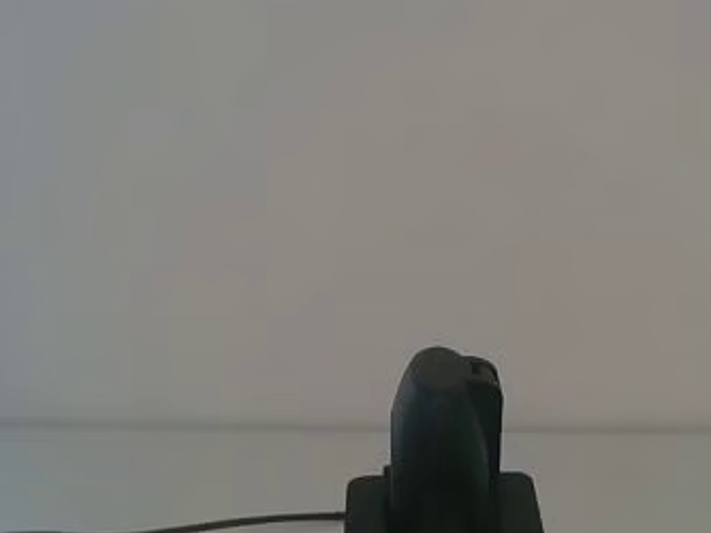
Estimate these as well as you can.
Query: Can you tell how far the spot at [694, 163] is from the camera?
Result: Close to 18.7 in.
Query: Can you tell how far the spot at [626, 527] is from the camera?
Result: Close to 16.2 in.
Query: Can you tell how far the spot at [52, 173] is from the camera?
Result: Close to 26.1 in.
